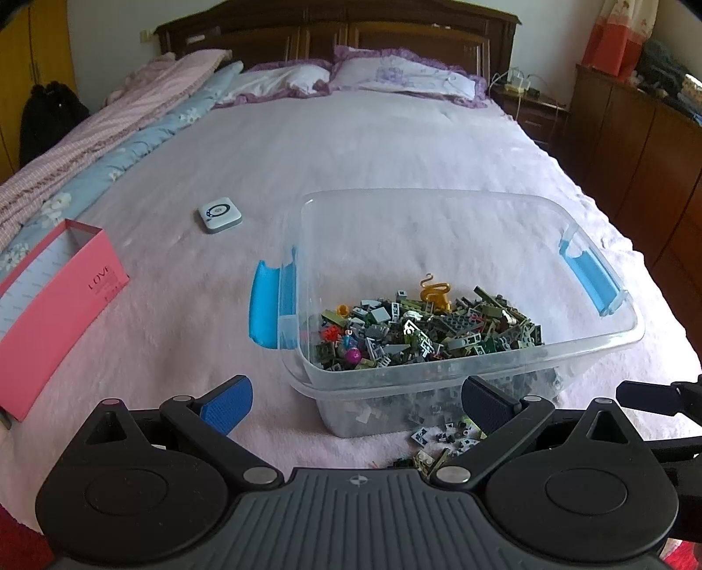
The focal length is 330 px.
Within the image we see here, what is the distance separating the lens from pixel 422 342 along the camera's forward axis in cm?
28.2

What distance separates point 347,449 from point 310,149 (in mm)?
681

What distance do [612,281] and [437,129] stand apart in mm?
833

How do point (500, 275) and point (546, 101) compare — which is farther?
point (546, 101)

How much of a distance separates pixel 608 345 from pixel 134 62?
2631mm

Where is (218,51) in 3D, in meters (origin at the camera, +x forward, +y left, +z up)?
(1.210, 0.730, 1.290)

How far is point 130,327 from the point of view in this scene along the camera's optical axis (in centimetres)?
34.4

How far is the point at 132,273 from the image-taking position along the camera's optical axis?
41.3 centimetres

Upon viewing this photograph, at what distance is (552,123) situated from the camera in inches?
52.53

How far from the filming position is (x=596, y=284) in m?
0.25

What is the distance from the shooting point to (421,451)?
259 mm

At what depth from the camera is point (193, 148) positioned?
2.613 ft

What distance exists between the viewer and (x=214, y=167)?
67.3 centimetres

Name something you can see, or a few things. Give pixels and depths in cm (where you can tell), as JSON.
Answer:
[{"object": "pink box", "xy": [57, 302]}, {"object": "clear bin", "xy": [464, 372]}, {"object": "pink bedspread", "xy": [394, 145], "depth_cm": 76.0}]

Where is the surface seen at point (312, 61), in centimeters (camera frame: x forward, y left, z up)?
(134.2, 24.3, 123.0)

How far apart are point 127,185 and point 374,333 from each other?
0.79 m

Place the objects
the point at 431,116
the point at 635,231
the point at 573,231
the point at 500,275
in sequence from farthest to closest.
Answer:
1. the point at 635,231
2. the point at 431,116
3. the point at 500,275
4. the point at 573,231

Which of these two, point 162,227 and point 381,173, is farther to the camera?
point 381,173
